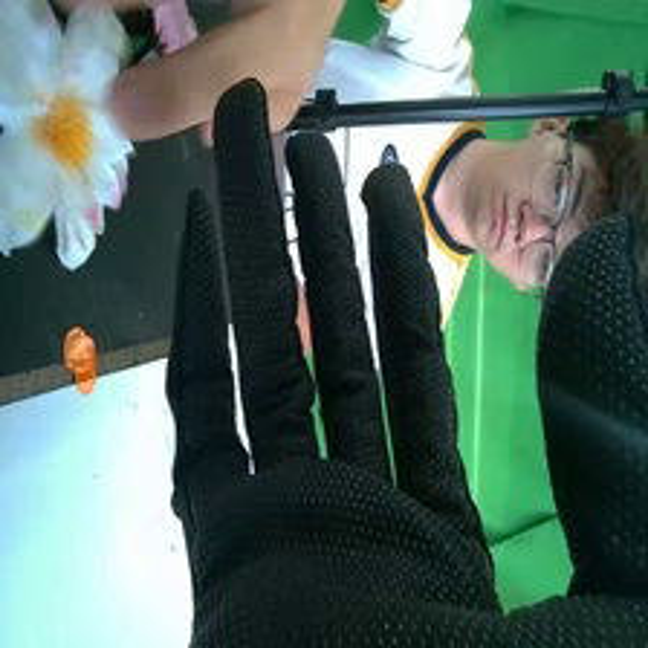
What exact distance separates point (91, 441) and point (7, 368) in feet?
0.154

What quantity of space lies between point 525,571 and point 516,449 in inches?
11.09

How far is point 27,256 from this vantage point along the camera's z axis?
0.144 metres

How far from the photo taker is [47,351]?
153 mm

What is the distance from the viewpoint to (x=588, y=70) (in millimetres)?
1218

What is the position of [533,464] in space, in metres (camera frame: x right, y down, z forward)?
(0.824, 0.321, 1.295)

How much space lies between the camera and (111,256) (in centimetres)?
18.6

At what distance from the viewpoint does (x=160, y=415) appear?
227mm

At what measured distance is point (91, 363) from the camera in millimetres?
173

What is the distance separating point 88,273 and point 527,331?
1461 mm

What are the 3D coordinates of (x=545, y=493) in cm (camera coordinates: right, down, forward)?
(86.8, 38.5, 128.9)

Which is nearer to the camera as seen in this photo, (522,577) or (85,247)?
(85,247)

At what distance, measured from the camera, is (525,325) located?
1301mm

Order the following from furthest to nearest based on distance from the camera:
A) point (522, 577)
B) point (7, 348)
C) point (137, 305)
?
point (522, 577)
point (137, 305)
point (7, 348)

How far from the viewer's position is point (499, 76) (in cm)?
128.0

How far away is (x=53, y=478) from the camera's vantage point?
0.157m

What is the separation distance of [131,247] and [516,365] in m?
1.419

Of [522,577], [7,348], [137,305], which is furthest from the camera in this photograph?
[522,577]

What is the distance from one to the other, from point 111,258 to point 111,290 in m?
0.010

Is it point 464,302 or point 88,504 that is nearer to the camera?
point 88,504

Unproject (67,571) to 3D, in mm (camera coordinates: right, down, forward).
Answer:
(-132, 72, 165)

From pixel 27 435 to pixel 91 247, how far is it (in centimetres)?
5.8
